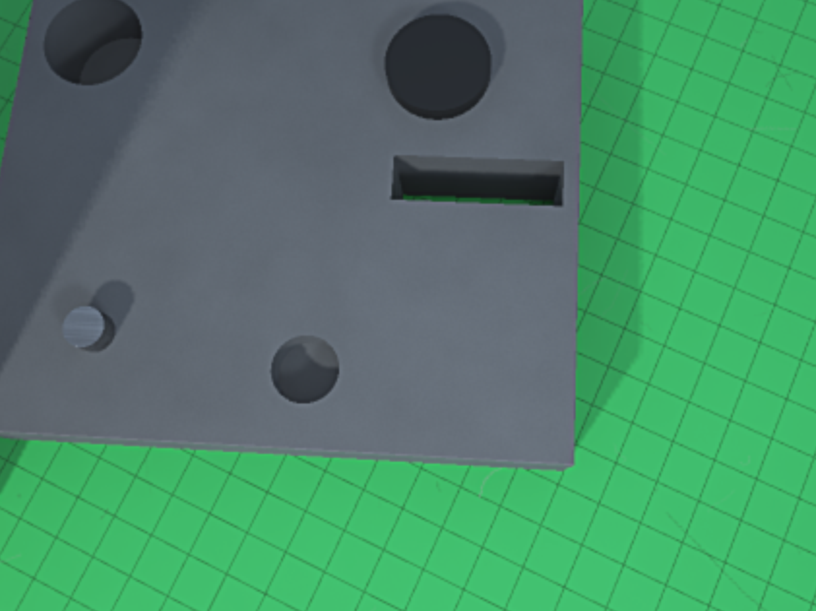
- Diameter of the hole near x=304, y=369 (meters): 0.024
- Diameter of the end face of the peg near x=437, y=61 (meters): 0.039
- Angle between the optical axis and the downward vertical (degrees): 14
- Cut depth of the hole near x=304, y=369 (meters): 0.012
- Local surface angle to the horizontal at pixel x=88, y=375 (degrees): 0
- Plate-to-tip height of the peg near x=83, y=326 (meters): 0.010
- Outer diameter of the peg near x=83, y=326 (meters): 0.014
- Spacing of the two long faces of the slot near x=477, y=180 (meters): 0.017
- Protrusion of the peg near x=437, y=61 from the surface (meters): 0.007
